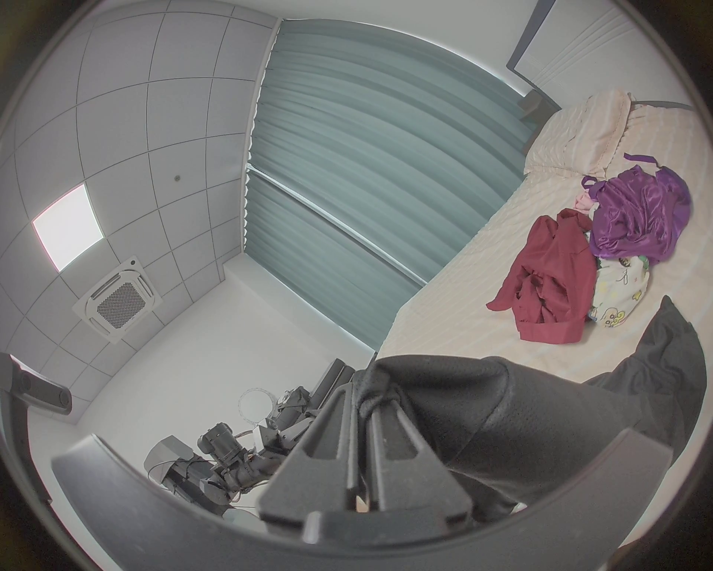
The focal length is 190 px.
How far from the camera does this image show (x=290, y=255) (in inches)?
103.35

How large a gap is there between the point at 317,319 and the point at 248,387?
1.44m

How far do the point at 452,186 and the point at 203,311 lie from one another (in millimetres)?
3683

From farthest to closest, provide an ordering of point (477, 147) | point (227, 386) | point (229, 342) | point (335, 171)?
point (229, 342) → point (227, 386) → point (335, 171) → point (477, 147)

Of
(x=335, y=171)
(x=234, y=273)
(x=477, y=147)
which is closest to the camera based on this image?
(x=477, y=147)

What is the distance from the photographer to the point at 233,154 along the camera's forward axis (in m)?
1.75

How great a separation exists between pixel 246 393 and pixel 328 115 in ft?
10.98

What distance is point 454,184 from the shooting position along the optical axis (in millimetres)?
1289

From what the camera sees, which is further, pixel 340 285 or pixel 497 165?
pixel 340 285

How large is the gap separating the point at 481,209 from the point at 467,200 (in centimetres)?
13.1

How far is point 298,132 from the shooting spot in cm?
154.4

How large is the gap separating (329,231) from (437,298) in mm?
1419

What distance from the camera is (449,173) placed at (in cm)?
126.1

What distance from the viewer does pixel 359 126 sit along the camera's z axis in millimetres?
1319

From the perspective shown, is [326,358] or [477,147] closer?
[477,147]

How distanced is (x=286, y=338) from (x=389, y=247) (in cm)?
211.4

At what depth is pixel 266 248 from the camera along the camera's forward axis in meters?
2.79

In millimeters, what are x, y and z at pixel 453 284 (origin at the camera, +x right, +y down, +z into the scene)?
(570, -10, 1044)

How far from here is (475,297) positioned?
28.84 inches

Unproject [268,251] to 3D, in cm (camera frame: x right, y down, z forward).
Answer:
(-134.5, -52.6, 280.2)

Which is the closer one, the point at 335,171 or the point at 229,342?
the point at 335,171

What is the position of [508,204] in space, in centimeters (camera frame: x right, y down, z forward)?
(89.4, -47.7, 89.0)

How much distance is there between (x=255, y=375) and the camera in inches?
94.98
